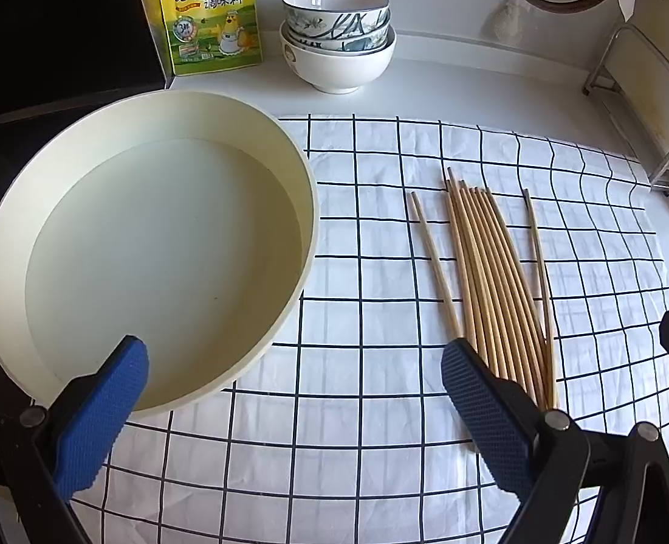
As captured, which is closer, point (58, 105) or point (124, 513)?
point (124, 513)

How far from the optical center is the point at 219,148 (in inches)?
13.05

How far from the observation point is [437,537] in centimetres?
21.8

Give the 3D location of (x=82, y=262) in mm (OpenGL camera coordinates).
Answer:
(-218, 4, -272)

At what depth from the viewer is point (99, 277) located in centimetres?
26.7

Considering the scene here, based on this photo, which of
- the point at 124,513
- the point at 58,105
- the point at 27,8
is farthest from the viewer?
the point at 58,105

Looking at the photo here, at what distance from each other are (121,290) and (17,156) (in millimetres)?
335

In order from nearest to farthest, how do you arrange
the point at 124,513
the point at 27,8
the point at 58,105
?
1. the point at 124,513
2. the point at 27,8
3. the point at 58,105

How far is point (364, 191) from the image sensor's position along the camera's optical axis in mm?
349

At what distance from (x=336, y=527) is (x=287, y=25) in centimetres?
48.2

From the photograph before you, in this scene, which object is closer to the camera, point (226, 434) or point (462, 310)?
point (226, 434)

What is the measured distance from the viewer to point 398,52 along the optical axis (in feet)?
1.497

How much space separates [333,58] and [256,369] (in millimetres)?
304

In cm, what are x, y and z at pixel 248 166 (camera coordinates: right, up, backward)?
(-7.8, 9.6, -32.5)

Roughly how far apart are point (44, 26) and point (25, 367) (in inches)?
16.25

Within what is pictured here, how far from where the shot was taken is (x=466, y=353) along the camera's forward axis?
10.6cm

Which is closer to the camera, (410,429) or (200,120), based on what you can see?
(410,429)

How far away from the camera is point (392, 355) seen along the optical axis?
0.929 ft

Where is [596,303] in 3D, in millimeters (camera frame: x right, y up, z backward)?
(271, -39, -313)

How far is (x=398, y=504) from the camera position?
0.231 meters

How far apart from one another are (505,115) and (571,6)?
0.187 m

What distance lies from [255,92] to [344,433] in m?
0.390

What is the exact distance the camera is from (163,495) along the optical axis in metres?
0.218
